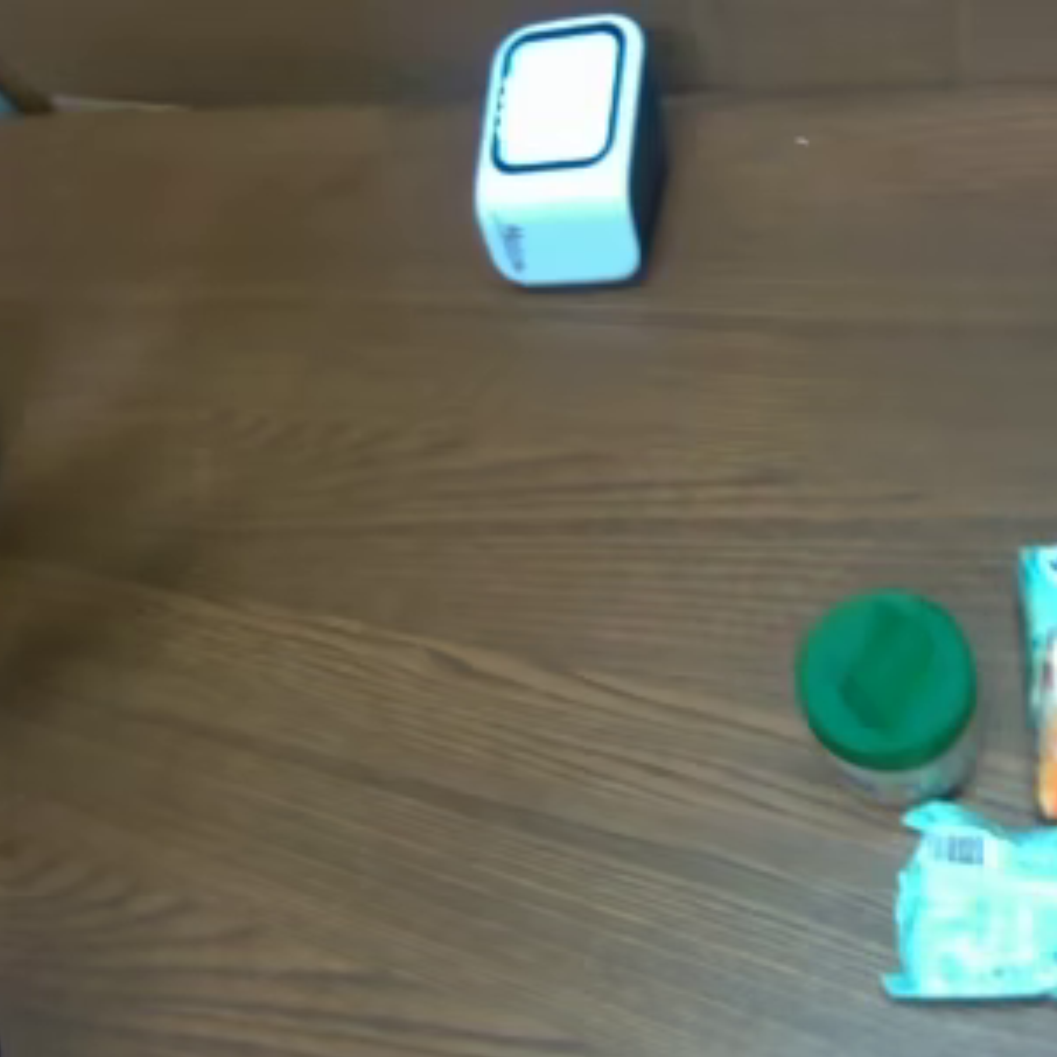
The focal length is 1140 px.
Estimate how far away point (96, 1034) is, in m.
0.567
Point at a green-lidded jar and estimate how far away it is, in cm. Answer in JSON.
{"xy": [883, 663], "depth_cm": 42.2}
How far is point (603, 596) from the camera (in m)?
0.569
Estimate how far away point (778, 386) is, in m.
0.584
